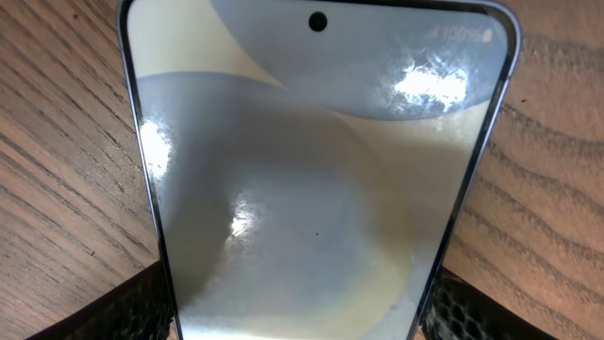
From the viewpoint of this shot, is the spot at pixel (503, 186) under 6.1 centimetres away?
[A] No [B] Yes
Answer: A
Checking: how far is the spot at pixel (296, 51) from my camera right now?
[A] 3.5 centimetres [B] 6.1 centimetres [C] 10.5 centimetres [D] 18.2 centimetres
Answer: B
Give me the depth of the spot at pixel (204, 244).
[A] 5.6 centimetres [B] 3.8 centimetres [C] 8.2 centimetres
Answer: C
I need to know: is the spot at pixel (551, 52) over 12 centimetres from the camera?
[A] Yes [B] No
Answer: B
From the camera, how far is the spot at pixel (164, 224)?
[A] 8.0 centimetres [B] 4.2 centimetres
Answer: A
